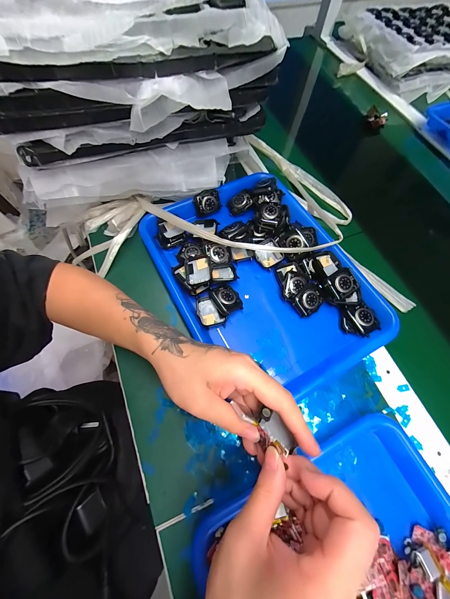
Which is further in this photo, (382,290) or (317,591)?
(382,290)

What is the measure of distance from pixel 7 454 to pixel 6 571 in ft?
0.343

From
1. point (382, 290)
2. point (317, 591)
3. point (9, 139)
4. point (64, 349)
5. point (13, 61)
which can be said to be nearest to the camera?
point (317, 591)

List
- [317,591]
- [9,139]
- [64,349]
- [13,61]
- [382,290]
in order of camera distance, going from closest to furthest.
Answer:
1. [317,591]
2. [13,61]
3. [9,139]
4. [382,290]
5. [64,349]

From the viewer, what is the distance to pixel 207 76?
24.5 cm

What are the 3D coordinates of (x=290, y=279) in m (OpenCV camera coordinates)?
(0.093, -0.028, 0.326)

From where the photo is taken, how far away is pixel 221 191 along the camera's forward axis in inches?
15.13

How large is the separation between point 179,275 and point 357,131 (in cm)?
126.2

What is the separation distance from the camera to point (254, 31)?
23.2cm

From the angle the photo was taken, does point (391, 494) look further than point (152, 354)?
Yes

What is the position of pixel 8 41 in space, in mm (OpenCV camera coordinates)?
(-183, -219, 196)

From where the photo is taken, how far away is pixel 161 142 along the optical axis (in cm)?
29.6

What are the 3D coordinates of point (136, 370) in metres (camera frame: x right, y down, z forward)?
(-0.112, 0.091, 0.293)

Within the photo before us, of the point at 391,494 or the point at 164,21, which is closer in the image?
the point at 164,21

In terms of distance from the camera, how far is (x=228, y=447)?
0.869 feet

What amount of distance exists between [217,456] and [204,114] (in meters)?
0.418

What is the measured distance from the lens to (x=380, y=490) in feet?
0.840

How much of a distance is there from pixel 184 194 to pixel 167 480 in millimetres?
391

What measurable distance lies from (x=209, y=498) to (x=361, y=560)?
0.565 ft

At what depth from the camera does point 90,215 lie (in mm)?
378

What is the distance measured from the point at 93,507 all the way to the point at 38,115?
48.8 cm

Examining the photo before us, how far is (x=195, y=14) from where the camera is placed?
223 mm

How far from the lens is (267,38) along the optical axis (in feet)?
0.775
